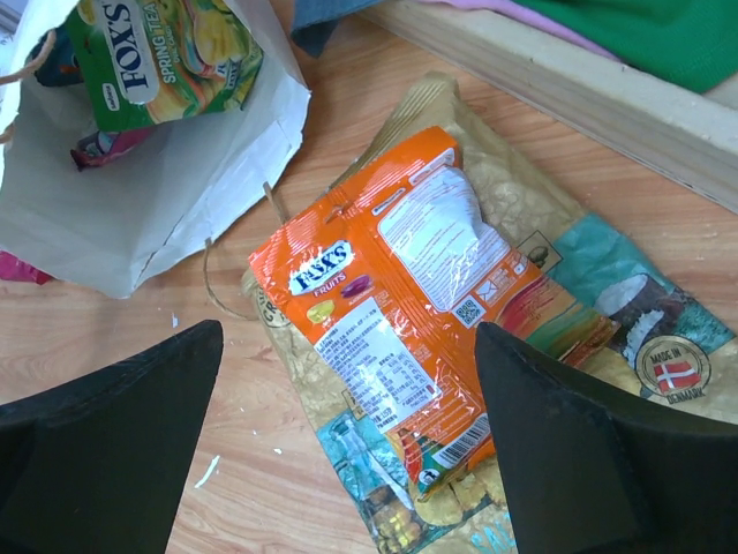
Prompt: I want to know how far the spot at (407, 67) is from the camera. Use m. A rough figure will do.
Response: 0.34 meters.

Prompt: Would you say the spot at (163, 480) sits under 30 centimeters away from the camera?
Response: Yes.

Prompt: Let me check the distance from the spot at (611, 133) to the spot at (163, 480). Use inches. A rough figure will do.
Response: 10 inches.

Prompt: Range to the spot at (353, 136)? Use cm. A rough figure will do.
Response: 35 centimeters.

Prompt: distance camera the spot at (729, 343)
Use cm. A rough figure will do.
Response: 20 centimeters.

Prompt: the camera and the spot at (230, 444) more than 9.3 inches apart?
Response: Yes.

